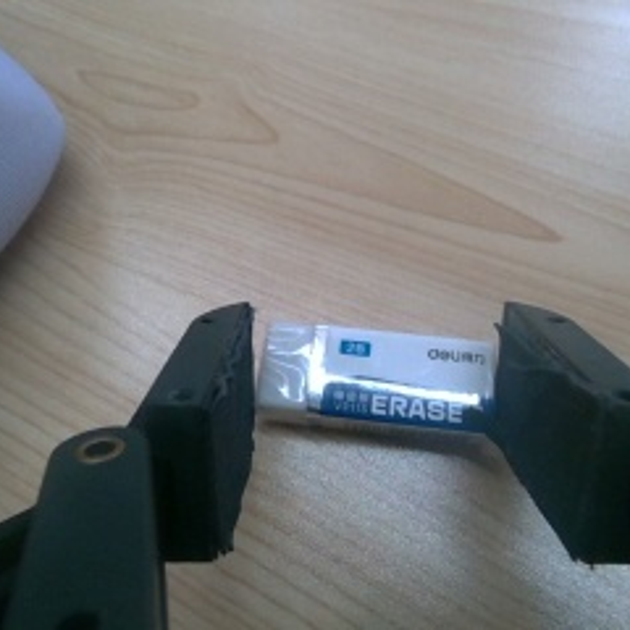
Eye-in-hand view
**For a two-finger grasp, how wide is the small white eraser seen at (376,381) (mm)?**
~15 mm

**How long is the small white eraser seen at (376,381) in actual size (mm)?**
~37 mm

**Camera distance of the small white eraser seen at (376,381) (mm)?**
~91 mm

